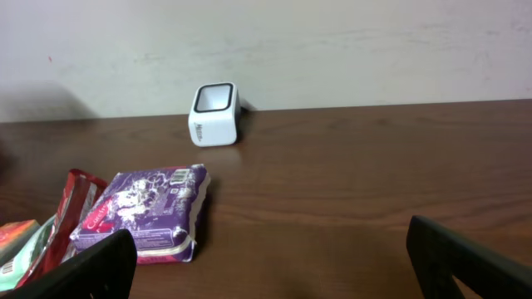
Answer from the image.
Q1. Robot, how far forward along the approach axis is the pale green packet from your fingertips?
A1. around 12.7 cm

Q2. In the tool frame, what's the up-or-down component of the offset to the pale green packet from the tool axis?
A2. down 16.0 cm

Q3. In this wrist-cam shot, is the pale green packet on the left or the right side of the fingers?
A3. left

